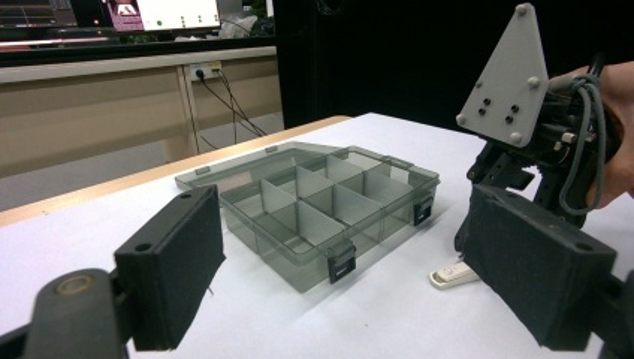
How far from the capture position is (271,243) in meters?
0.254

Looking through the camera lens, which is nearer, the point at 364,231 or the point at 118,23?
the point at 364,231

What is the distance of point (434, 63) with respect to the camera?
910mm

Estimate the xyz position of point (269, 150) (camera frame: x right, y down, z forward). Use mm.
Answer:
(-75, -47, 518)

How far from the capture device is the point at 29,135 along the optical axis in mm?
1187

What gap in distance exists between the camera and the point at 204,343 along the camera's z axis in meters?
0.217

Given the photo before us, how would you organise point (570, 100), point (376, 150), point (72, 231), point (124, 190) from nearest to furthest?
point (570, 100) < point (72, 231) < point (124, 190) < point (376, 150)

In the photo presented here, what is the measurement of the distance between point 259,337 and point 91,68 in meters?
1.282

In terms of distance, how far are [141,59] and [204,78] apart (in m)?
0.234

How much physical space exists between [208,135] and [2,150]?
718 millimetres

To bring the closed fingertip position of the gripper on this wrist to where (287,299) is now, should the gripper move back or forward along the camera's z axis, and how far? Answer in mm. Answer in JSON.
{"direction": "forward", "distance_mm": 137}

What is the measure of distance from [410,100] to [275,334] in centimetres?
91.1

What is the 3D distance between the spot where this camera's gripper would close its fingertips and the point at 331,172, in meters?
0.286

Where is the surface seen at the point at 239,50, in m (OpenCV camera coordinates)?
(-0.321, -0.540, 1.347)

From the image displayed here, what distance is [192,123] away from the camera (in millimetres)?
1387

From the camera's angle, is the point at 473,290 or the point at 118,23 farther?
the point at 118,23

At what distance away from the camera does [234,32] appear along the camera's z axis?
1529 mm

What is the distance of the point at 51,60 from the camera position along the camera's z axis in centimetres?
107.9

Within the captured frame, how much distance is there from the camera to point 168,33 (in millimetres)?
1403

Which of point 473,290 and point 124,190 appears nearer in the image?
point 473,290

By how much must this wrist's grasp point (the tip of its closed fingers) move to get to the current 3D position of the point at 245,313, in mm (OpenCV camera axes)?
(-62, 91, 126)

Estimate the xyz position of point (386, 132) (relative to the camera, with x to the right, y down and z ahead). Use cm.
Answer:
(13.4, -9.2, 62.8)

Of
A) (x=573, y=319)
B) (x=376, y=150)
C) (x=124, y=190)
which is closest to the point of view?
(x=573, y=319)

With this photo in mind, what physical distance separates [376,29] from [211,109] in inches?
30.44

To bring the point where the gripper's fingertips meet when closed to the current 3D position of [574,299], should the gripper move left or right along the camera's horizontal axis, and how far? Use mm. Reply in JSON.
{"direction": "right", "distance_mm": 43}

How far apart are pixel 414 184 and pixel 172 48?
1.226 meters

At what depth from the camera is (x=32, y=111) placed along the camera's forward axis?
3.825 ft
